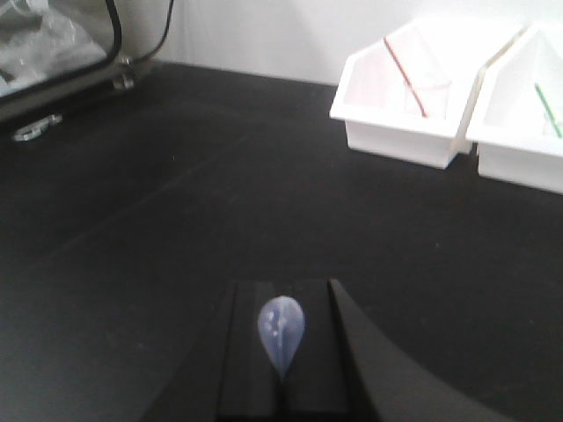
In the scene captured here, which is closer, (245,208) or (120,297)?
(120,297)

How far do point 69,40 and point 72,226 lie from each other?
1.571 ft

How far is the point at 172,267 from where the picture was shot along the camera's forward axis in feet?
1.336

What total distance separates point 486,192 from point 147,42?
0.773m

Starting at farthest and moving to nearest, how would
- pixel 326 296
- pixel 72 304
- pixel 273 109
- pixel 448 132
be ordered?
pixel 273 109 > pixel 448 132 > pixel 72 304 > pixel 326 296

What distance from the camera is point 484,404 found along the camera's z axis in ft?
0.885

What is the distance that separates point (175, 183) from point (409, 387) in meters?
0.499

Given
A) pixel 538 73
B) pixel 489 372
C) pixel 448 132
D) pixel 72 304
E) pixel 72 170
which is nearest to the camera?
pixel 489 372

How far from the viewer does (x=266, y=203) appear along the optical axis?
48.2 centimetres

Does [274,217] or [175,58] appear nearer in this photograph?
[274,217]

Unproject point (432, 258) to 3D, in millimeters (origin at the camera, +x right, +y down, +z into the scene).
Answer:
(132, 53, 384)

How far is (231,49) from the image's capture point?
89.9cm

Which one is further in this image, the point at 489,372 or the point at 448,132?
the point at 448,132

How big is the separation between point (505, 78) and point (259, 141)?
31.3 cm

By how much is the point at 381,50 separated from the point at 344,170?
17.1 centimetres

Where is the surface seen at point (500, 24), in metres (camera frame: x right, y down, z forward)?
(0.290, -0.231, 0.582)

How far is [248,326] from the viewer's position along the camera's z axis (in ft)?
0.319

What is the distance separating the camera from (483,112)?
0.440 m

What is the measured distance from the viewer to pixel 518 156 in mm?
437

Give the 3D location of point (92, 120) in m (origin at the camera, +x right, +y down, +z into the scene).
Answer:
(-0.325, -0.132, 0.752)

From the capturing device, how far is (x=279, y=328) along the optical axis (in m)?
0.093

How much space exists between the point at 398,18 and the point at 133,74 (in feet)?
1.802

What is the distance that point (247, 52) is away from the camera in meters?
0.877
